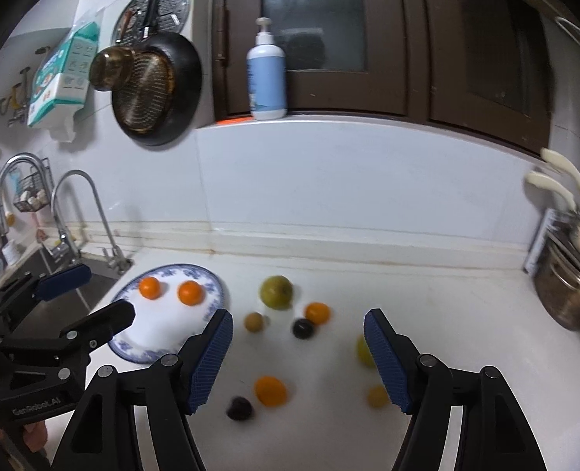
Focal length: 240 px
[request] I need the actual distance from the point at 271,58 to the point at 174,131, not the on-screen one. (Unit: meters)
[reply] 0.205 m.
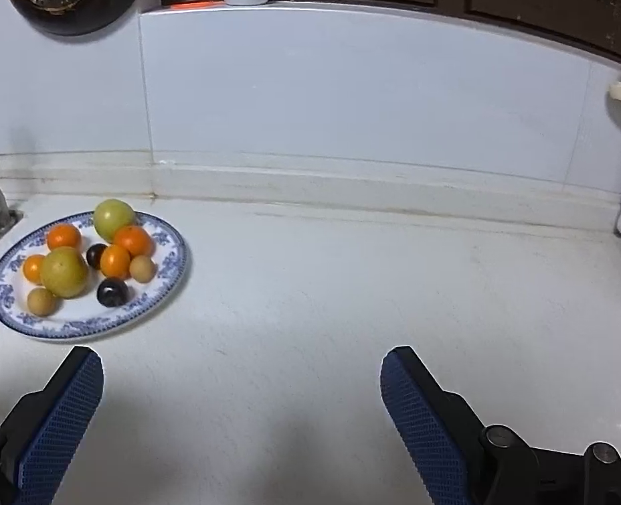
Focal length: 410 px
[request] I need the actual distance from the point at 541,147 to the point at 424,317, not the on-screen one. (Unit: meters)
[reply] 0.310 m.
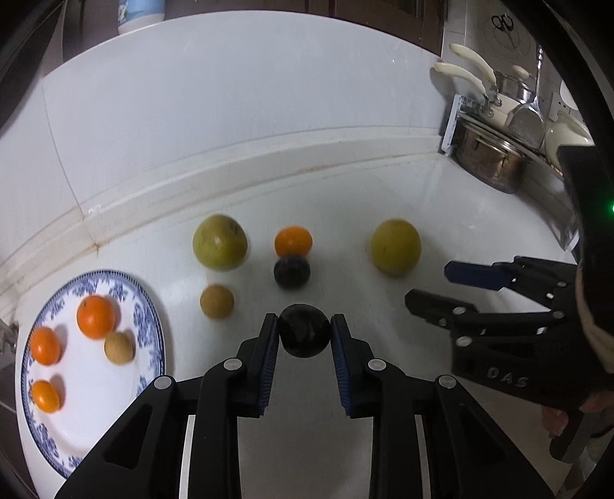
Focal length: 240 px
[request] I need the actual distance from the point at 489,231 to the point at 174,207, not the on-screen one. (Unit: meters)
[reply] 0.444 m.
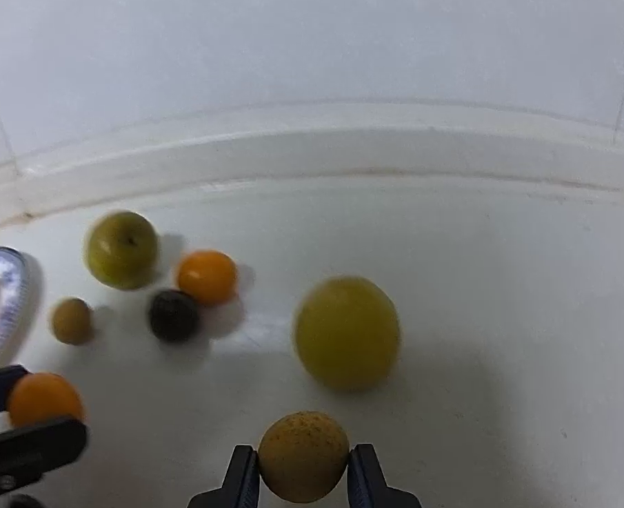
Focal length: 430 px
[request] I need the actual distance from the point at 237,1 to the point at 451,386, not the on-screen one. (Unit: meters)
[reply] 0.300 m.
